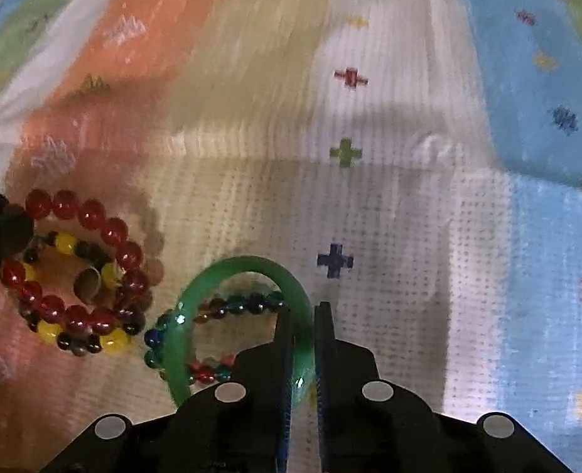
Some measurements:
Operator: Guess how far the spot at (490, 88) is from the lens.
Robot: Approximately 20.6 centimetres.
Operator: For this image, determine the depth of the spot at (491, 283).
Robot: 16.0 centimetres, roughly.
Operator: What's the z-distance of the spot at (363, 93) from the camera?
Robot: 20.8 centimetres or so.
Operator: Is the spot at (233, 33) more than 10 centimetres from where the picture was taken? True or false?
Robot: true
